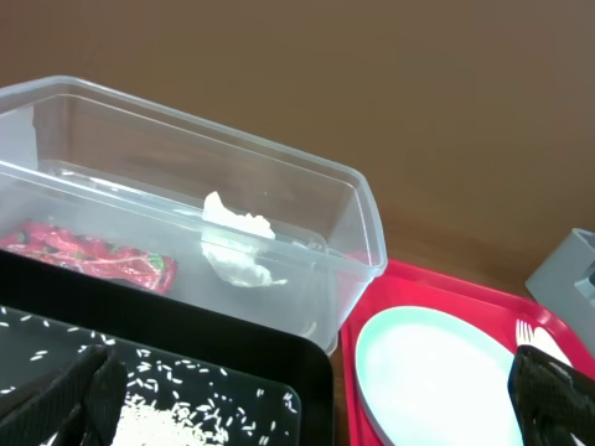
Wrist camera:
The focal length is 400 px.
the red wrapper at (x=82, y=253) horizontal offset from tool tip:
Left: 0.187 meters.
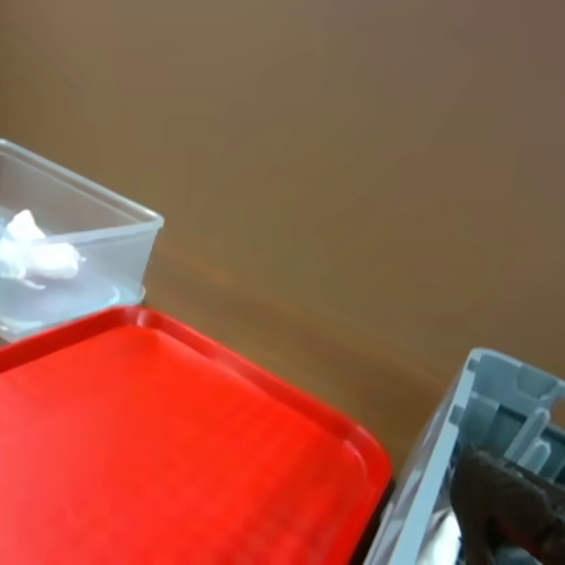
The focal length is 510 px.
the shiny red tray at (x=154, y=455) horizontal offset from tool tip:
Left: 0.042 meters.
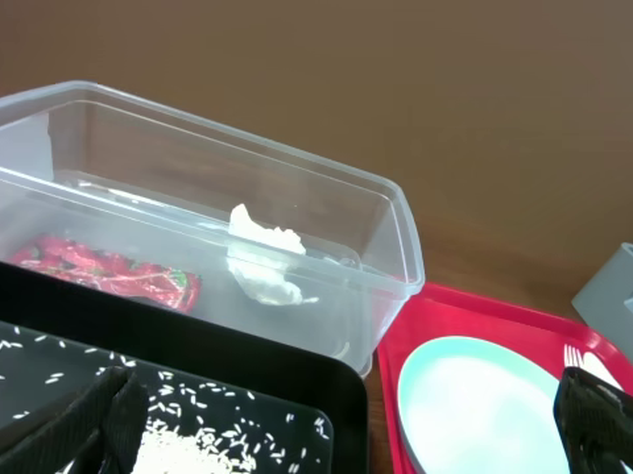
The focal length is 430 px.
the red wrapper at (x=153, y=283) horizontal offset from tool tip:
Left: 0.149 meters.
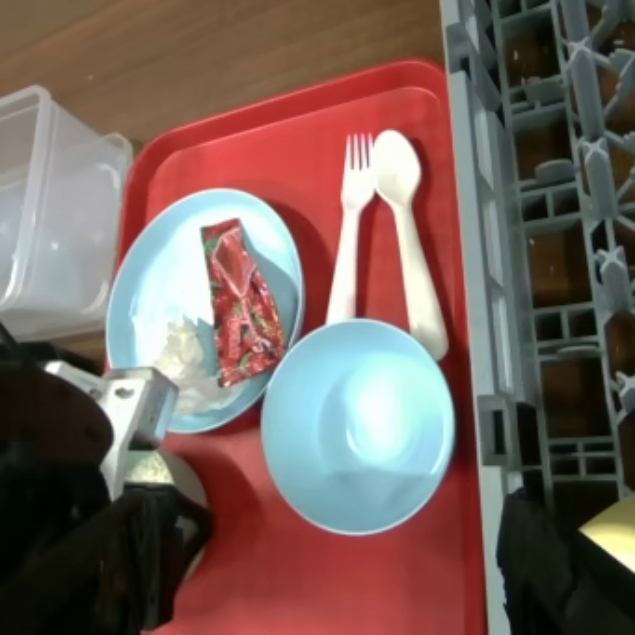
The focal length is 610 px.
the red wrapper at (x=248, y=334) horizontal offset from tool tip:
Left: 0.057 meters.
